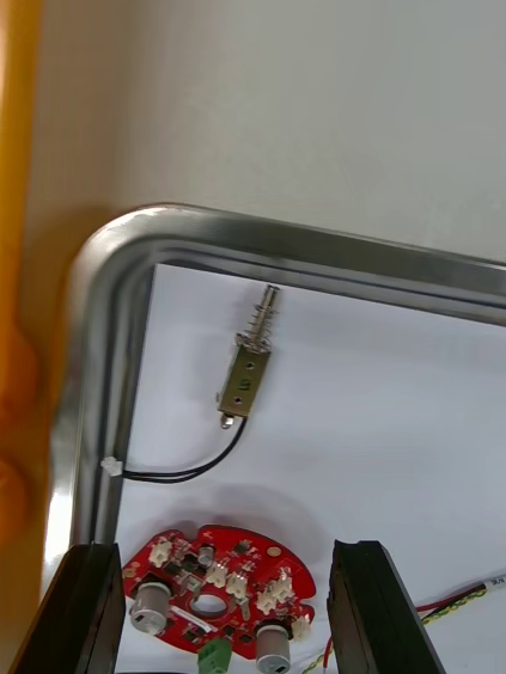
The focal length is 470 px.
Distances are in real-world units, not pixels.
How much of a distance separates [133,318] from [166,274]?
22 millimetres

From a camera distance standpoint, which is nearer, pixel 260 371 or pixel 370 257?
pixel 370 257

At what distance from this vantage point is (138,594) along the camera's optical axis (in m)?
0.212

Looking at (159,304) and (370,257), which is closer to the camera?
(370,257)

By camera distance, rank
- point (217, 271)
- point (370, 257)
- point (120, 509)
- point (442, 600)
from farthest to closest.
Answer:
point (442, 600) → point (120, 509) → point (217, 271) → point (370, 257)

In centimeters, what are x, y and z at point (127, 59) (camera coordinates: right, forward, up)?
(-4.5, 16.5, 10.0)

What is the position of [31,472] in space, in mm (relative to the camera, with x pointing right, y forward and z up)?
(-97, 201, -60)

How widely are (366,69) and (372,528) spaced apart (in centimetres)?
20.0

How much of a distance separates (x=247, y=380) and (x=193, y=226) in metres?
0.065

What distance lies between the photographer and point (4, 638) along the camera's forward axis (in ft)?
0.724

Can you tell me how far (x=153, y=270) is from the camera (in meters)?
0.182

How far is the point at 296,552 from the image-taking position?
228 mm

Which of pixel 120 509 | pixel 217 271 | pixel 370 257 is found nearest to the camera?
pixel 370 257

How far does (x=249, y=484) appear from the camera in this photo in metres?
0.214

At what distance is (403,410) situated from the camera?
0.697 feet

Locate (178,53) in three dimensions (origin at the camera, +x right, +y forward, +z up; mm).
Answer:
(-27, 166, 102)

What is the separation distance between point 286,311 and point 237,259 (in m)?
0.036

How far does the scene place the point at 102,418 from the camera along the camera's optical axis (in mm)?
188

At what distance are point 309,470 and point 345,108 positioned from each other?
0.152m

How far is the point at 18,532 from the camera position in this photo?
205 mm

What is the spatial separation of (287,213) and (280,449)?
10.2 cm

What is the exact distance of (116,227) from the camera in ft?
0.498

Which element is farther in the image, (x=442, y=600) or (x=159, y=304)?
(x=442, y=600)
